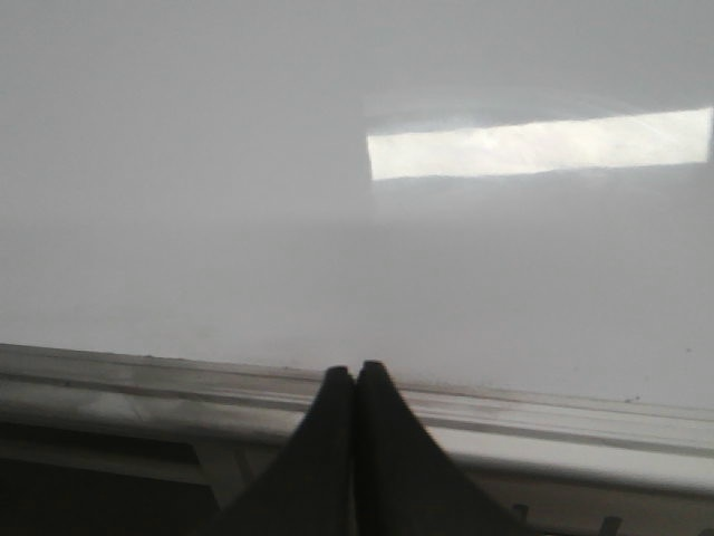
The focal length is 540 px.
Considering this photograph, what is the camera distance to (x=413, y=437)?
83 millimetres

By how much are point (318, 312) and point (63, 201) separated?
0.117 meters

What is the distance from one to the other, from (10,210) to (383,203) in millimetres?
155

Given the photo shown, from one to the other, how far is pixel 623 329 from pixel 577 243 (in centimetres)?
3.4

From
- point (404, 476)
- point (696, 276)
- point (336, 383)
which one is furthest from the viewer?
point (696, 276)

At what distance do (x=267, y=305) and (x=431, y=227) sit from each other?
70 millimetres

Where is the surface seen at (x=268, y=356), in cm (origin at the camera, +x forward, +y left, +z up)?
(20.9, 3.6, -3.8)

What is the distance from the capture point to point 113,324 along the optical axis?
217 millimetres

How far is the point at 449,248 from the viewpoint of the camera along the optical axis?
206mm

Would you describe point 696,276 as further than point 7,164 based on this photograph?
No

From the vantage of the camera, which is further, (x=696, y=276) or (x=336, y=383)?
(x=696, y=276)

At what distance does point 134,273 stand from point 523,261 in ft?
0.498

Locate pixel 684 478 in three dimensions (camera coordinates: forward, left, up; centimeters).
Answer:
(18.3, -10.7, -7.4)

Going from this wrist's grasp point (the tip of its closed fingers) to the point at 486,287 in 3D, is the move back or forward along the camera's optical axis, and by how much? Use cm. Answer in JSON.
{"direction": "forward", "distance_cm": 8.5}

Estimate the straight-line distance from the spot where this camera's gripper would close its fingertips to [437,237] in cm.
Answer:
10.1

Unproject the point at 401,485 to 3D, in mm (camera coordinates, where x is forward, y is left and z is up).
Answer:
(71, -5, -30)

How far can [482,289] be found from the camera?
20.3cm

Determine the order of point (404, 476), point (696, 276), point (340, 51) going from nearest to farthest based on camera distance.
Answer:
point (404, 476), point (696, 276), point (340, 51)

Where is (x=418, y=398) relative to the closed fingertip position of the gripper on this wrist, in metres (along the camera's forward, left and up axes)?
(0.081, -0.020, -0.020)

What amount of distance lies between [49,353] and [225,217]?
3.46 inches

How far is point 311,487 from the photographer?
0.071 metres

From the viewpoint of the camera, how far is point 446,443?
194 millimetres

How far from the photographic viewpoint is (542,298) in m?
0.200

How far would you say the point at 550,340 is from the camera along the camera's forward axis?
0.198 metres

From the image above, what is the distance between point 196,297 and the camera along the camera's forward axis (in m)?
0.215

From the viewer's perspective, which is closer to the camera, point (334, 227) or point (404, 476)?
point (404, 476)

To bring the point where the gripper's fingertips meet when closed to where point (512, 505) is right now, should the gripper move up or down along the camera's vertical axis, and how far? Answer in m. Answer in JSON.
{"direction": "down", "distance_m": 0.061}
